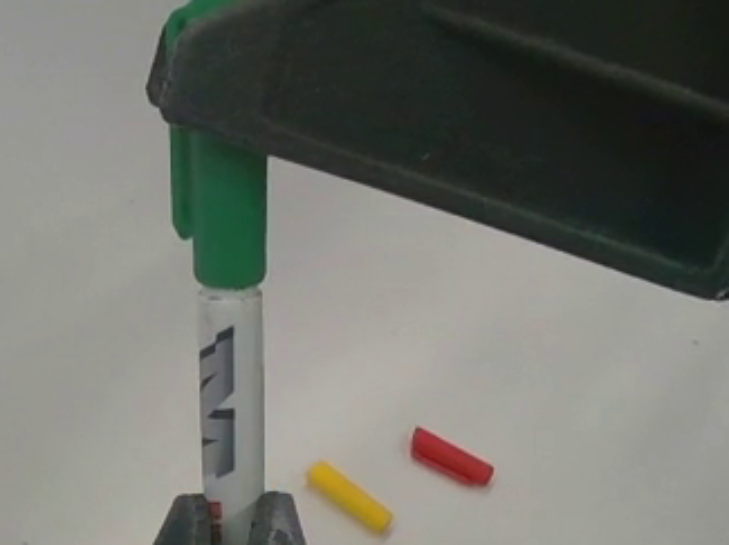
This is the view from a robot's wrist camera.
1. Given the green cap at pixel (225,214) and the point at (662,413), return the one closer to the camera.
The green cap at pixel (225,214) is closer to the camera.
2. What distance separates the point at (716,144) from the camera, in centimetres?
Looks like 12.6 cm.
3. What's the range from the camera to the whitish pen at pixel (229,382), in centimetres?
Approximately 13.2 cm.
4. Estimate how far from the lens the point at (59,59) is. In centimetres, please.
The depth is 56.7 cm.
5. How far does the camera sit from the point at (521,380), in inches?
Somewhere near 18.8 in.
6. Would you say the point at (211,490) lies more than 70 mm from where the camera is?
Yes.
